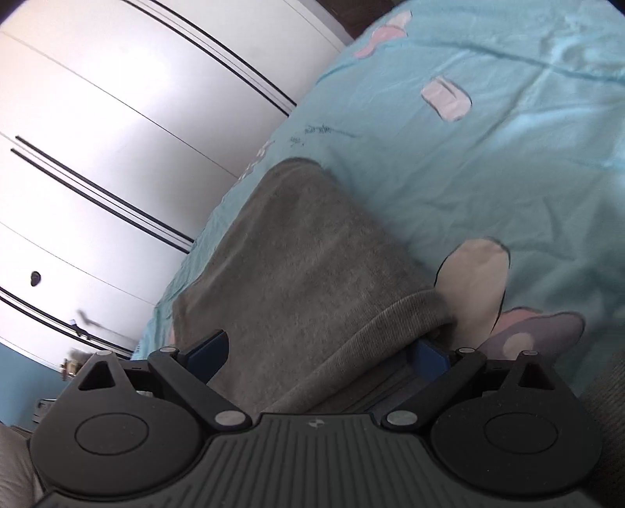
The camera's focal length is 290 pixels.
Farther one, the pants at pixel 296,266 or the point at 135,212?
point at 135,212
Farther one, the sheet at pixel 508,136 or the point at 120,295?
point at 120,295
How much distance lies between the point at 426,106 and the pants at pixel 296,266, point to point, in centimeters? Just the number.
20.3
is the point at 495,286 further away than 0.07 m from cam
yep
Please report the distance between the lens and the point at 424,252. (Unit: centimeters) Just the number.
18.6
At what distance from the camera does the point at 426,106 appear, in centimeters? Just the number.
24.3
